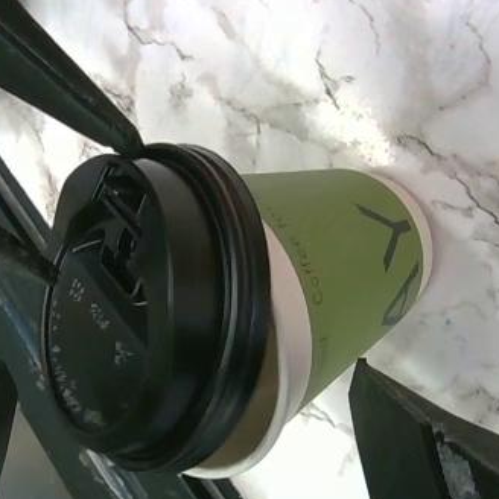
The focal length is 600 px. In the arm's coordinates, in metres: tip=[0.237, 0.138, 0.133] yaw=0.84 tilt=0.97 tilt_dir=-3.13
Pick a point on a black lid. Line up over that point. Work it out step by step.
Black lid: pixel (158, 308)
Going straight down, the gripper lands at: (180, 383)
Gap right in the picture ~ 0.009 m (measured parallel to the ground, though from here the point appears left of the landing spot)
Gap up in the picture ~ 0.023 m
Picture right, in the arm's axes = (cos(yaw), sin(yaw)) = (cos(0.84), sin(0.84)) = (0.667, 0.745)
Picture up, in the arm's axes = (-sin(yaw), cos(yaw)) = (-0.745, 0.667)
Move = gap right * picture right + gap up * picture up = 0.009 * (0.667, 0.745) + 0.023 * (-0.745, 0.667) = (-0.011, 0.022) m
Target = tip + move = (0.237, 0.138) + (-0.011, 0.022) = (0.226, 0.160) m
Length of the move = sqrt((-0.011)**2 + 0.022**2) = 0.025 m
Lined up already (within 0.02 m)? 0.025 >= 0.02, so no
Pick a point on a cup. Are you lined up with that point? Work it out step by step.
Cup: pixel (216, 294)
Going straight down, the gripper lands at: (180, 383)
Gap right in the picture ~ 0.016 m
Gap up in the picture ~ 0.025 m
Picture right, in the arm's axes = (cos(yaw), sin(yaw)) = (cos(0.84), sin(0.84)) = (0.667, 0.745)
Picture up, in the arm's axes = (-sin(yaw), cos(yaw)) = (-0.745, 0.667)
Move = gap right * picture right + gap up * picture up = 0.016 * (0.667, 0.745) + 0.025 * (-0.745, 0.667) = (-0.008, 0.029) m
Target = tip + move = (0.237, 0.138) + (-0.008, 0.029) = (0.229, 0.167) m
Length of the move = sqrt((-0.008)**2 + 0.029**2) = 0.030 m
Lined up (within 0.02 m)? 0.030 >= 0.02, so no
